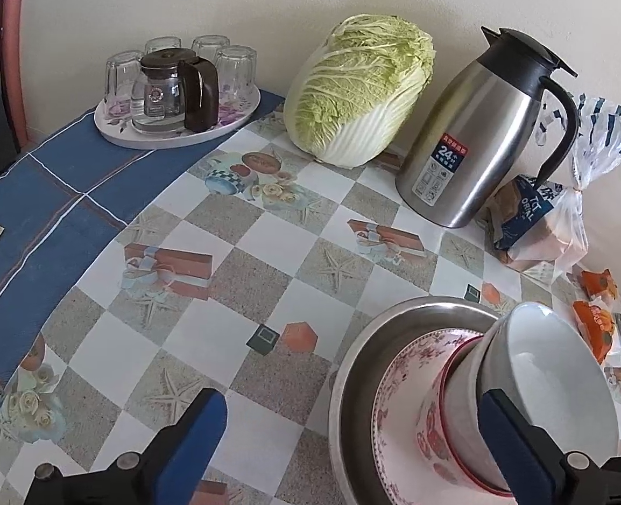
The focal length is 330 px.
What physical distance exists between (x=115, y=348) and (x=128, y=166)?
23.9cm

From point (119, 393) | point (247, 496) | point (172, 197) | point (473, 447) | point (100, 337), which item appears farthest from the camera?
point (172, 197)

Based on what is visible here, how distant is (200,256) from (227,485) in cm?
20.2

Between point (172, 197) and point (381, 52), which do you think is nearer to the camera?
point (381, 52)

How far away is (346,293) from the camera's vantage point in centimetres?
31.3

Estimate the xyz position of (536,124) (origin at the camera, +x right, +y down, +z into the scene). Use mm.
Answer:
(272, -174, 321)

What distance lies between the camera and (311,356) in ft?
0.87

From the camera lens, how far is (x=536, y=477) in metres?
0.05

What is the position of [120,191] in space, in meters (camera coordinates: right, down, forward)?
(-0.221, -0.077, 0.335)

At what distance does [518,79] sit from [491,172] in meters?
0.12

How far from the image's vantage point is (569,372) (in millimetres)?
152

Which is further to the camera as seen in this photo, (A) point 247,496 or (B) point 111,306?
(B) point 111,306

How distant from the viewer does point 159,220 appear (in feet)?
1.05

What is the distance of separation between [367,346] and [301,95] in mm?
289

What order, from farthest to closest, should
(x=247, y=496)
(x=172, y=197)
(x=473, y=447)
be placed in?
(x=172, y=197)
(x=247, y=496)
(x=473, y=447)

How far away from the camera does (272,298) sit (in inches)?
11.52

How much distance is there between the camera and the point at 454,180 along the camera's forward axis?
365 millimetres

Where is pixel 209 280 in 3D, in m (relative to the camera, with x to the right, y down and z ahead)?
(-0.093, 0.024, 0.290)

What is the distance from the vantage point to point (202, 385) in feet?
0.76

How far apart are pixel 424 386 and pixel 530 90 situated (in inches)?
13.05

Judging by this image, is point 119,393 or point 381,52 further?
point 381,52

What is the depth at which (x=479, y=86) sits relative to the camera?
300 millimetres

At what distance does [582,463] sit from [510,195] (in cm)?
41.9
